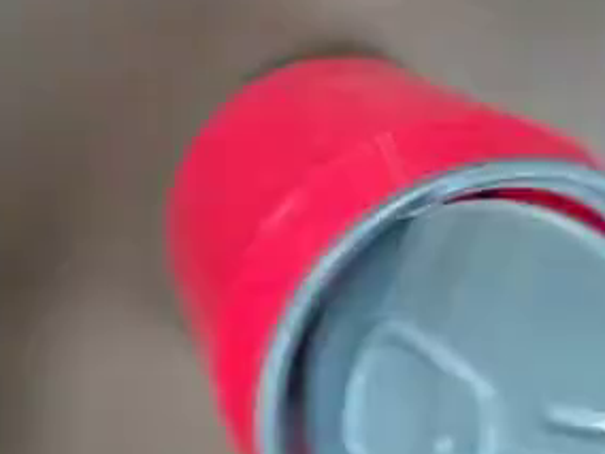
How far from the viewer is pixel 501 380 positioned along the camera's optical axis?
9.75 inches

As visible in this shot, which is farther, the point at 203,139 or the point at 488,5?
the point at 488,5

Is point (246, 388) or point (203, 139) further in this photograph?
point (203, 139)

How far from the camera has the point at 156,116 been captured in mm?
429

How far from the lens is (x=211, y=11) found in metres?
0.422

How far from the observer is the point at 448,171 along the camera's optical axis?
0.825 feet

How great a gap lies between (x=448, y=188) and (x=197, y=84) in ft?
0.698

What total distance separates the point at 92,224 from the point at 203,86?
9.1 cm

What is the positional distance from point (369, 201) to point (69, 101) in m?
0.218

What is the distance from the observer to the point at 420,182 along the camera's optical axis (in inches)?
9.88

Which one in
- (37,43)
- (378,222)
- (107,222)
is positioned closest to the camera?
(378,222)

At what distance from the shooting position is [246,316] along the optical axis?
0.888 ft

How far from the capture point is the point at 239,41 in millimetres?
429

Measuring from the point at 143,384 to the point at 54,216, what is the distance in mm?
108

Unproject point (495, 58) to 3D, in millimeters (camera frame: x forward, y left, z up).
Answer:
(465, -107, 92)

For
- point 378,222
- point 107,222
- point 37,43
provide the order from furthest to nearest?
point 107,222 > point 37,43 > point 378,222

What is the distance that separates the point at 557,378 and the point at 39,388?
312 millimetres

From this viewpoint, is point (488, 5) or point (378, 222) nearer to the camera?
point (378, 222)

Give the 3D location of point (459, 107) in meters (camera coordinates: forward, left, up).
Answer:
(0.297, -0.056, 0.042)

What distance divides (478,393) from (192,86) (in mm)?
241

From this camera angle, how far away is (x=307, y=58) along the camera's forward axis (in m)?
0.440

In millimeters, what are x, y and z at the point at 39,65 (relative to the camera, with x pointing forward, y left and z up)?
(409, 125, 76)

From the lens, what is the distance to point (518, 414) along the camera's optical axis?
24.3 centimetres
